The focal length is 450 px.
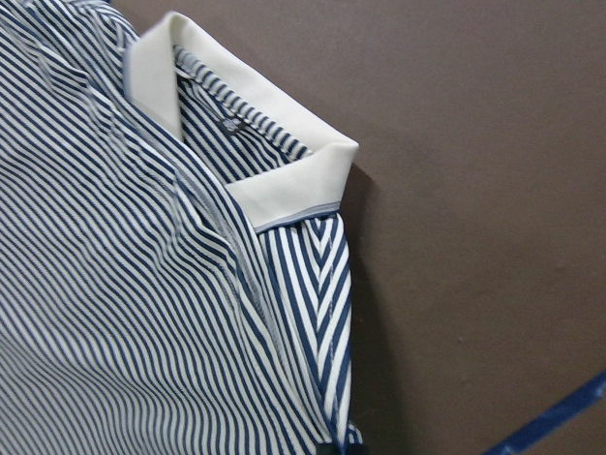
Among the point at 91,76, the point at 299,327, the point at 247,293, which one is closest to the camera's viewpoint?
the point at 299,327

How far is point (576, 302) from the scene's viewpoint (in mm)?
228

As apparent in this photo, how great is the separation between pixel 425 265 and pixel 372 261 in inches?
1.17

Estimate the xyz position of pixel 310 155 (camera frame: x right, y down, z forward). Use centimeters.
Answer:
(0.4, -3.7, 23.1)

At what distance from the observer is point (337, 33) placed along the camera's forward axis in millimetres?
273

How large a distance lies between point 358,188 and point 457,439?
14.8 cm

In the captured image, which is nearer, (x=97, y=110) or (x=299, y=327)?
(x=299, y=327)

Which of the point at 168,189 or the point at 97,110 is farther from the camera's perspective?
the point at 97,110

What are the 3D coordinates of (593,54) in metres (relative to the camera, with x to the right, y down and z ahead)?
(0.153, -0.091, 0.234)

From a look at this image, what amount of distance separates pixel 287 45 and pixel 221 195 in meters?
0.113

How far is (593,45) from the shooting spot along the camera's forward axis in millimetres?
234

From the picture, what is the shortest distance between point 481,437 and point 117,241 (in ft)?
0.761

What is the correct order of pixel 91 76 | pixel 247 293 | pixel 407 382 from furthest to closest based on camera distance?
pixel 91 76 → pixel 407 382 → pixel 247 293

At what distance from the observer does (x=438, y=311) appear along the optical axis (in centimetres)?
24.7

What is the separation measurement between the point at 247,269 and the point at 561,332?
0.165 m

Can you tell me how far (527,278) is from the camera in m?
0.235

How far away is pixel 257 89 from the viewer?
10.04 inches

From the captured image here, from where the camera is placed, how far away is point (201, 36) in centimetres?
26.6

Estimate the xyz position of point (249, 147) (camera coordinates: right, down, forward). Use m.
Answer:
(-0.030, -0.044, 0.249)

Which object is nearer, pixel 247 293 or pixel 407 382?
pixel 247 293

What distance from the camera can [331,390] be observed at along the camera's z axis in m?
0.186

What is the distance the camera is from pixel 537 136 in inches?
9.40

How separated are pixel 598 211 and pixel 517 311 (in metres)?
0.065
